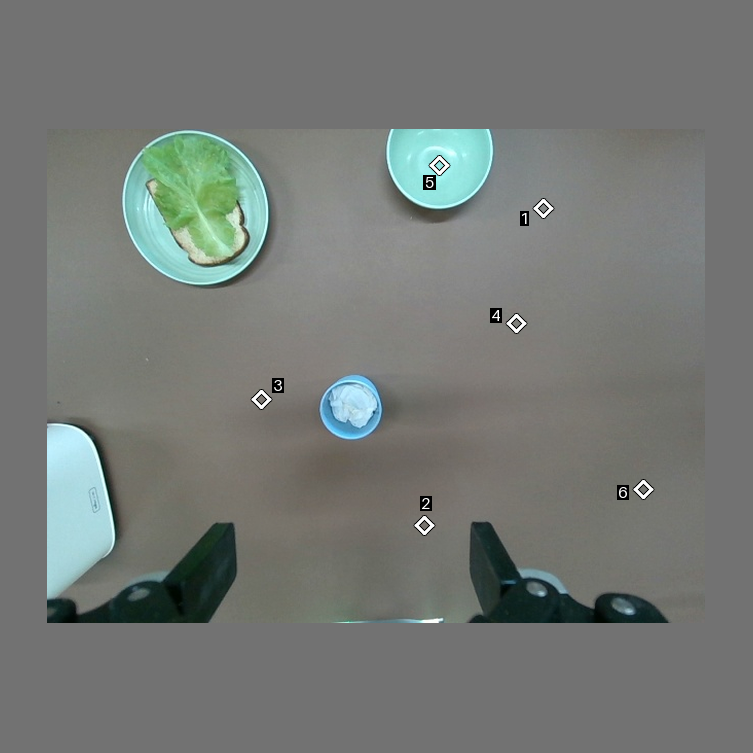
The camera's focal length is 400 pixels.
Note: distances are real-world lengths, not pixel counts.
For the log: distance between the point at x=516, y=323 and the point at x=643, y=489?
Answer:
0.348 m.
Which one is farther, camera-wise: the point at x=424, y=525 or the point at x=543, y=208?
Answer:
The point at x=424, y=525.
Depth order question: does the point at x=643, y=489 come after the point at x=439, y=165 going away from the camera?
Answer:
Yep.
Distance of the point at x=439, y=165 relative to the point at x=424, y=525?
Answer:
0.542 m.
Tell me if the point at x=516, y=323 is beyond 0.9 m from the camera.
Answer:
Nope.
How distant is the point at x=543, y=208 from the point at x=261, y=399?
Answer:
0.498 m.
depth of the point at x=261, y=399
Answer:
0.614 m.
